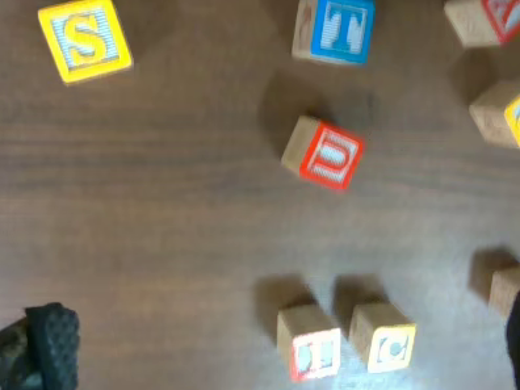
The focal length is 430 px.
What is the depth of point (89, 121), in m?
0.217
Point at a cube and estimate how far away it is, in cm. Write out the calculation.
Pixel: (335, 16)
Endpoints: (297, 21), (371, 32)
Span in pixels = √((371 - 297)² + (32 - 21)²) = 75 px
Real span ≈ 3.9 cm
Distance = focal length · real span / span in pixels = 430 · 3.9 / 75 = 22.4 cm
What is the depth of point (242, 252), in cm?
25.8
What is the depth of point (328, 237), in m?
0.272
